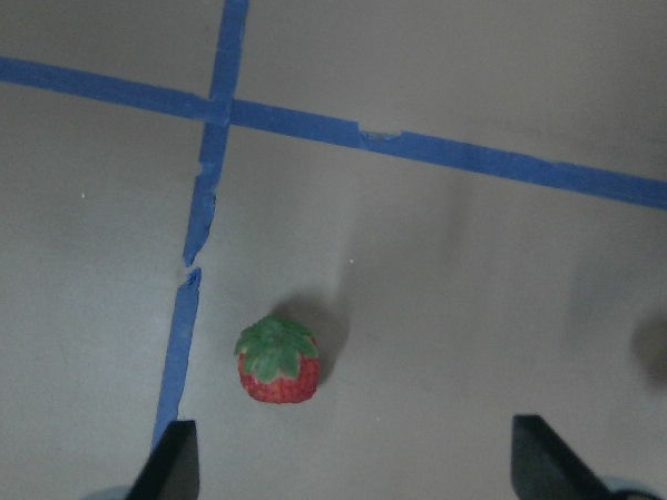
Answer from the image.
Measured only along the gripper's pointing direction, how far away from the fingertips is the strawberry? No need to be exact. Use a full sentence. For the fingertips to be even with the strawberry, the arm must advance 3 centimeters.
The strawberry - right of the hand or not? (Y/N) N
